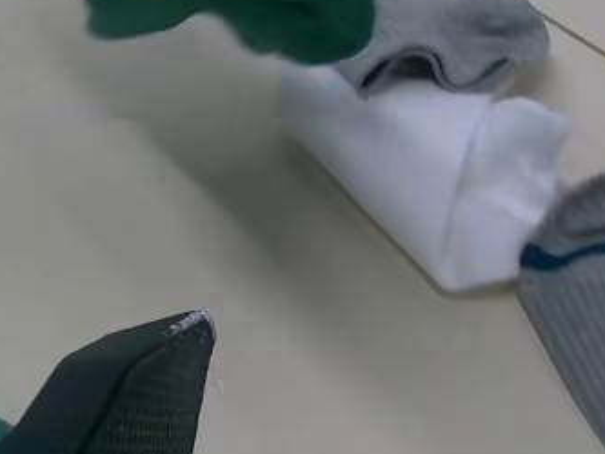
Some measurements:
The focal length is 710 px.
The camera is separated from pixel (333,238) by 0.234 metres.
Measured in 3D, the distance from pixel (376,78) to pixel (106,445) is 0.209 metres.
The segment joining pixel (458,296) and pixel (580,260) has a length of 0.040 metres.
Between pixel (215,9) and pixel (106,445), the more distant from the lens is pixel (215,9).
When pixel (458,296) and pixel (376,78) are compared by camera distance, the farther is pixel (376,78).
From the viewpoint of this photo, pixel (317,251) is 0.230 metres away.
